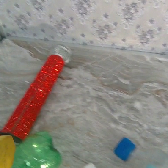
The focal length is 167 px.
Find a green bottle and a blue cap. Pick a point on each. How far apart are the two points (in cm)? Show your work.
Green bottle: at (35, 160), depth ≈ 21.4 cm
Blue cap: at (125, 147), depth ≈ 24.0 cm
Difference in the image plane ≈ 12.1 cm
Depth difference = 24.0 - 21.4 = 2.6 cm
Straight-line distance = √(difference in the image plane² + depth difference²) = √(12.1² + 2.6²) = 12.4 cm
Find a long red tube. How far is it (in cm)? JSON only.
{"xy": [35, 96], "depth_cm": 29.5}
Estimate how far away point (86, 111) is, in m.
0.325
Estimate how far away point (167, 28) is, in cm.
42.7
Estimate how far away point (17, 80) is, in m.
0.364
